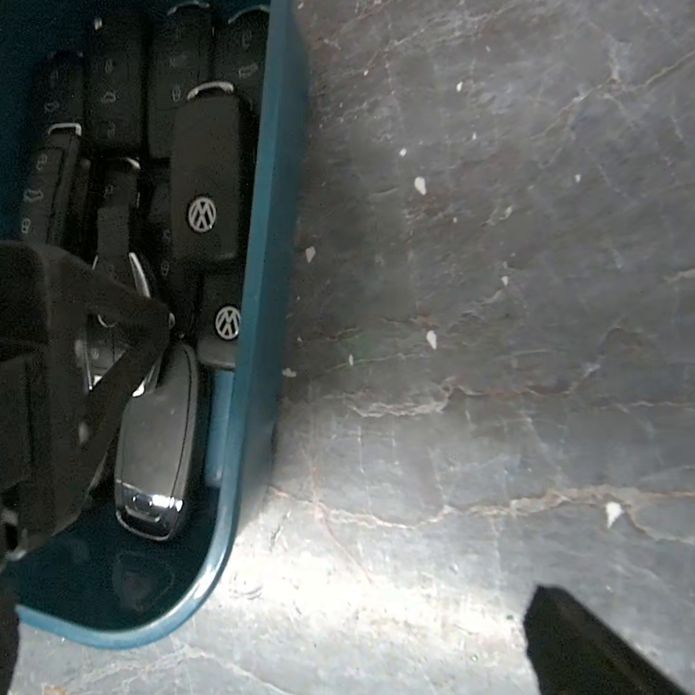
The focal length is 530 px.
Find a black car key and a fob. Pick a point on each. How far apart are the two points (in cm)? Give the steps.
Black car key: at (116, 37), depth ≈ 24.1 cm
Fob: at (158, 456), depth ≈ 22.1 cm
Difference across the image ≈ 17.5 cm
Depth difference = 24.1 - 22.1 = 2.0 cm
Distance = sqrt(difference across the image^2 + depth difference^2) = sqrt(17.5^2 + 2.0^2) = 17.6 cm
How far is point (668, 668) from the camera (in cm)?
16.9
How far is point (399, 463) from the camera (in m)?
0.203
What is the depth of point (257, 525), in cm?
22.1
